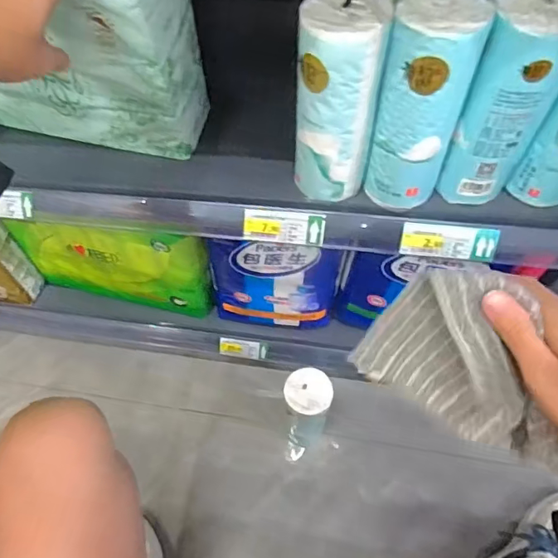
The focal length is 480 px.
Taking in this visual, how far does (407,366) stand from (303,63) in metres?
0.284

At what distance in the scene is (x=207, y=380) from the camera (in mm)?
944

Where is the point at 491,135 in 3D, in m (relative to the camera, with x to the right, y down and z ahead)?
(0.200, -0.135, 0.495)

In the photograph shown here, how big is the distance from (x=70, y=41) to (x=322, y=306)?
1.759ft

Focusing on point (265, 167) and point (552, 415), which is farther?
point (265, 167)

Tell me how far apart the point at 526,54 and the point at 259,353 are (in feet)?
2.000

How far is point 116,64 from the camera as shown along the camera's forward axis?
0.491m

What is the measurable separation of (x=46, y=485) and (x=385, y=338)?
0.328m

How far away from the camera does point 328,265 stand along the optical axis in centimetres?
77.2

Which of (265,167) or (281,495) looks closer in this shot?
(265,167)

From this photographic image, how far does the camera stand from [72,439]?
1.400ft

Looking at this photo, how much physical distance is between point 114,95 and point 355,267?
461mm

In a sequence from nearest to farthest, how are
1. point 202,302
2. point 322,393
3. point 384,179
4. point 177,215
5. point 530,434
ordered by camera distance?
point 530,434 < point 384,179 < point 177,215 < point 322,393 < point 202,302

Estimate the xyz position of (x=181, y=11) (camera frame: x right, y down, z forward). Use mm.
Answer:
(-102, -273, 503)

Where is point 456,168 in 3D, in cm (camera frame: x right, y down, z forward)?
(18.8, -11.7, 55.2)

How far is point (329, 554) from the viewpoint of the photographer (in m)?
0.805

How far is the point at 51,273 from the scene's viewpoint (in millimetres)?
883

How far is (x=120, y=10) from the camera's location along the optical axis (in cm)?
42.4

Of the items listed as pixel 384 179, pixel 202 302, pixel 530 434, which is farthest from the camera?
pixel 202 302

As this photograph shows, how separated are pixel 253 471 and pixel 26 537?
1.553 ft

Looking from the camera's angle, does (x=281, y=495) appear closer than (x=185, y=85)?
No

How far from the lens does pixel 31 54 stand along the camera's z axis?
37.6cm

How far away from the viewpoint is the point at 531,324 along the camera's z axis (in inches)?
13.31
